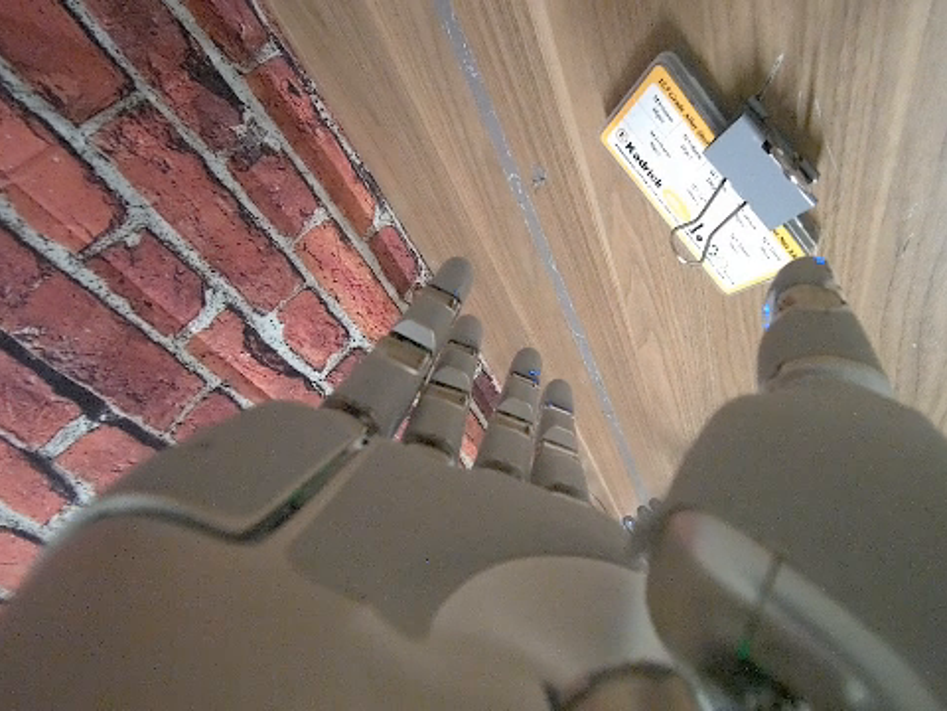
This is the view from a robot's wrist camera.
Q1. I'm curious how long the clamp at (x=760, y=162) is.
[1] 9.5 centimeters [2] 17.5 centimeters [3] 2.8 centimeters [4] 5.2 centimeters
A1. 4

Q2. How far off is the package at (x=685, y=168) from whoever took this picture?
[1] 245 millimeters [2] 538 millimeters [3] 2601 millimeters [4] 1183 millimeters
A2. 1

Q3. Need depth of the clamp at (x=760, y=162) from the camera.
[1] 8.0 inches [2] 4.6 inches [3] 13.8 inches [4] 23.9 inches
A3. 1

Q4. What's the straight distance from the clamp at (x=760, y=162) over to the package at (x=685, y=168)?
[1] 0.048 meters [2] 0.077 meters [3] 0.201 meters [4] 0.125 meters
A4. 1

